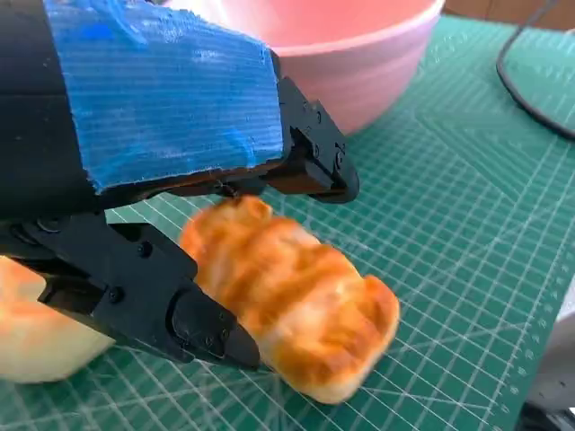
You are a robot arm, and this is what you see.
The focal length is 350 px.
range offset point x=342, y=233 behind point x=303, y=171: 10 cm
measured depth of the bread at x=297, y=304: 13 cm
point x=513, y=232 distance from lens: 20 cm
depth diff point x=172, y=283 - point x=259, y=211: -7 cm
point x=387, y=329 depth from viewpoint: 13 cm
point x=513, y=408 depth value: 14 cm
